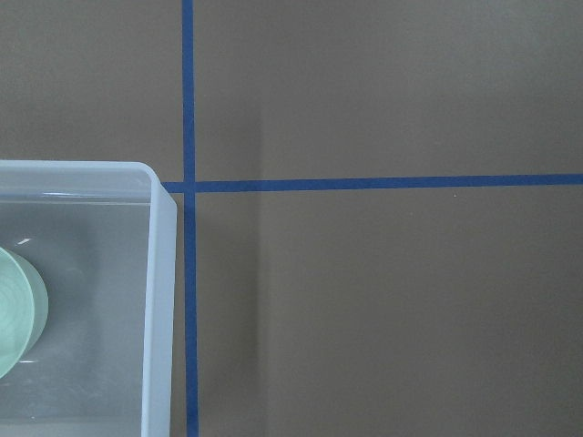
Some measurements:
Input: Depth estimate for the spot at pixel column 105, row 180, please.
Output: 31.6 centimetres
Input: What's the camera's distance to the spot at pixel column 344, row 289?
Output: 37.5 centimetres
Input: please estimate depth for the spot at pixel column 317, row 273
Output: 37.4 centimetres
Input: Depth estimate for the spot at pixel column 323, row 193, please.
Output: 38.0 centimetres
